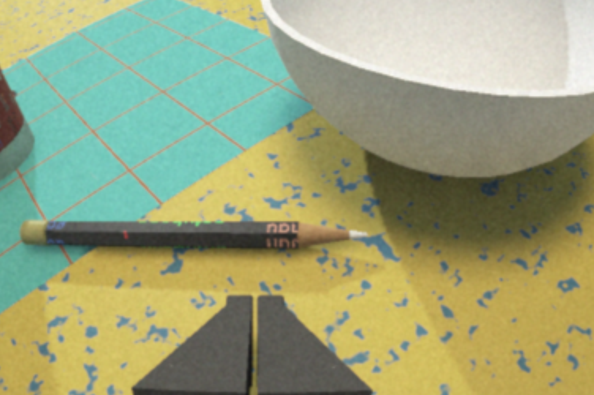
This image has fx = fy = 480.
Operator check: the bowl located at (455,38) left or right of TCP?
Right
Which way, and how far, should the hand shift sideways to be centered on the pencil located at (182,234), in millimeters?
Left by 28 mm
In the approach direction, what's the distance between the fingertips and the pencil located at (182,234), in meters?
Approximately 0.041 m
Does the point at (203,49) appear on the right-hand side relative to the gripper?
No
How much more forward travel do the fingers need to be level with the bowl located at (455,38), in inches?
Approximately 5.3 in
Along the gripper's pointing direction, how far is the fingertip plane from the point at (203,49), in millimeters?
Approximately 188 mm
